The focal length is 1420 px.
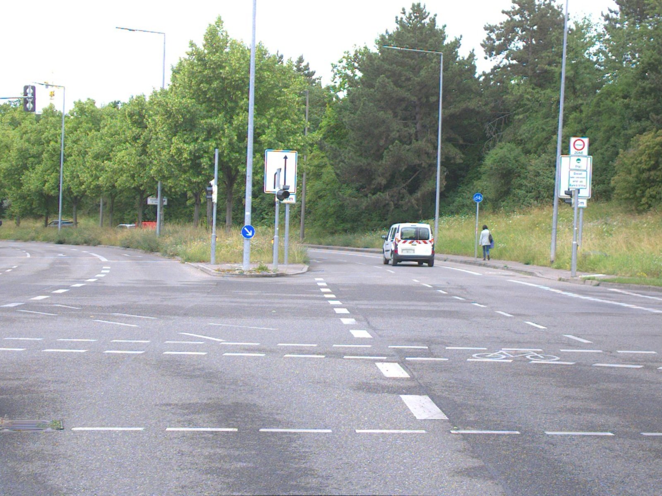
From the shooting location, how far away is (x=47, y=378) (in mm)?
13381

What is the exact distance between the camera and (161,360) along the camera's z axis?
15439 millimetres

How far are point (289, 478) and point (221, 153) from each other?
52.8m

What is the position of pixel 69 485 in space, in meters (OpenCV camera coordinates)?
(-1.50, 1.36, 8.13)

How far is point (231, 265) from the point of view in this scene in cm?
4625

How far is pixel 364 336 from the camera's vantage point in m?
19.8

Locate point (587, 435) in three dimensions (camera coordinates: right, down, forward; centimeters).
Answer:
(188, 136, 1041)

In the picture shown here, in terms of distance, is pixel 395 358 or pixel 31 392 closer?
pixel 31 392

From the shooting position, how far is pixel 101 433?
10118 mm

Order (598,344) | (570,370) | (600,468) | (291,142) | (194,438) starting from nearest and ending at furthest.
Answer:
1. (600,468)
2. (194,438)
3. (570,370)
4. (598,344)
5. (291,142)

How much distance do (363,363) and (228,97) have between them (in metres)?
48.0

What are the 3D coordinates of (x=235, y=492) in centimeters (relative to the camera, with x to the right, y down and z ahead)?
(-54, 137, 800)

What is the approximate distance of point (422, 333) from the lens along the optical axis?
20444 millimetres

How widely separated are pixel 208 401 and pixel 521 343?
7.73 meters

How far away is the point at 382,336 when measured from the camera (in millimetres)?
19826

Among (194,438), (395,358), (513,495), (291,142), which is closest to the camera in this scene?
(513,495)

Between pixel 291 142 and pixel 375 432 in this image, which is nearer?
pixel 375 432

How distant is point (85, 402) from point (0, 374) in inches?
87.3

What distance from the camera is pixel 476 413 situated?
11449 millimetres

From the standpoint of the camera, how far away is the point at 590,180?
4615 centimetres

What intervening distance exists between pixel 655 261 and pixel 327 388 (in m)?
32.7

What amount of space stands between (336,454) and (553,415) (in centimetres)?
277

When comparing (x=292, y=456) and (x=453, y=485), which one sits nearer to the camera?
(x=453, y=485)
